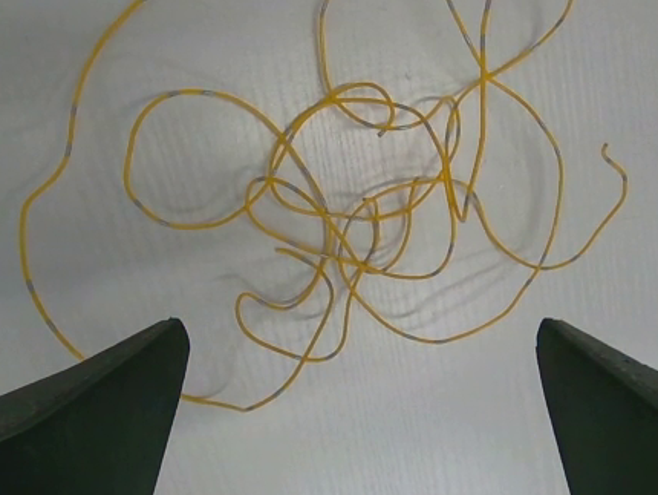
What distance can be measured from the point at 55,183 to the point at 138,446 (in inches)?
4.63

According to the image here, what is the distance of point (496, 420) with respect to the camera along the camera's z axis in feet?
0.872

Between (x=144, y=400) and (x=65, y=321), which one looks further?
(x=65, y=321)

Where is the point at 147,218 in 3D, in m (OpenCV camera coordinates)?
(-0.063, -0.010, 0.215)

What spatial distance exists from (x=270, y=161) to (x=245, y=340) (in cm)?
6.8

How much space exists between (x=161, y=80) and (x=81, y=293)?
0.078 m

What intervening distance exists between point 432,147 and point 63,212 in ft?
0.445

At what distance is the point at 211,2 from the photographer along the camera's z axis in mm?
207

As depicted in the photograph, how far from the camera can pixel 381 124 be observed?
22.8 cm

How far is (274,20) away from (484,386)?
6.79 inches

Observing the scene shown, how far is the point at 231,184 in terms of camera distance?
0.219 meters

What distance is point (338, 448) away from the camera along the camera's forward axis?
0.250 m

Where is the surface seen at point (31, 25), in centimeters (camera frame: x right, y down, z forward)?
(-9.4, -7.0, 19.6)

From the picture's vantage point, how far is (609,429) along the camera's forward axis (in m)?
0.103

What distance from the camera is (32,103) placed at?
0.200 m

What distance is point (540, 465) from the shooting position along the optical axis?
0.908 feet

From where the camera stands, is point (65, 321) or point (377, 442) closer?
point (65, 321)

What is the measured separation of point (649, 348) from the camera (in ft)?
0.917

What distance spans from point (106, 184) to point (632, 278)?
0.227 metres

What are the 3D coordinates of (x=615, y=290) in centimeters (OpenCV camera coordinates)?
(13.3, 2.0, 26.8)

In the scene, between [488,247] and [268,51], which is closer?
[268,51]

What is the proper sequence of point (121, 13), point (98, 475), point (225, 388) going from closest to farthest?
1. point (98, 475)
2. point (121, 13)
3. point (225, 388)

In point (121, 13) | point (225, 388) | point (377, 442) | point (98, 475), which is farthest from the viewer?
point (377, 442)
